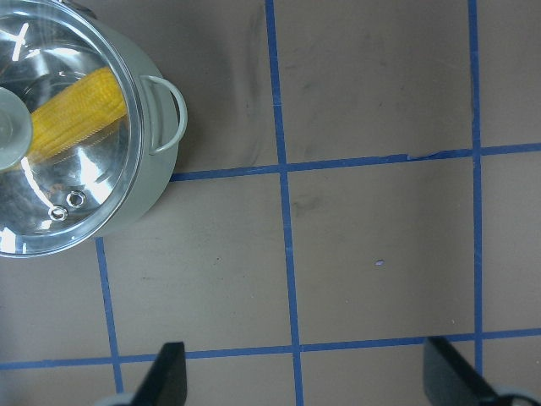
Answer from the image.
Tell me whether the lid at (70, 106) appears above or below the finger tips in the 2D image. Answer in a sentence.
In the 2D image, the lid at (70, 106) is above the finger tips.
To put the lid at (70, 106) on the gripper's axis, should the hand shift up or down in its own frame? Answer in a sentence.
In the end effector's frame, the vertical direction toward the lid at (70, 106) is up.
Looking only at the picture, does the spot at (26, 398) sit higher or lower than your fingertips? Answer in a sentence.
In the picture, the spot at (26, 398) appears lower than the fingertips.
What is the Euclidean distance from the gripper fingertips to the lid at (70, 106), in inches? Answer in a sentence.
The separation between the fingertips and the lid at (70, 106) measures 13.9in.
